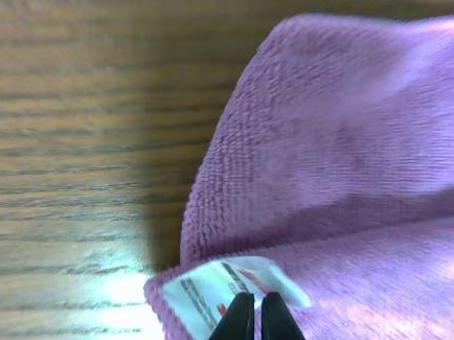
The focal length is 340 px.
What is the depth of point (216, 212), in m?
0.106
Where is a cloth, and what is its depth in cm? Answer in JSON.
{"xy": [393, 173], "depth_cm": 10.9}
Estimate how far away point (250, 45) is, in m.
0.104
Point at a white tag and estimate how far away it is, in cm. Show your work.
Pixel: (198, 293)
Edges: (175, 314), (285, 274)
Size in pixels = √((285 - 175)² + (314 - 274)²) = 117 px
Physical size ≈ 3.5 cm
Depth = focal length · physical size / size in pixels = 340 · 3.5 / 117 = 10.2 cm
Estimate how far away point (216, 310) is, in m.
0.102
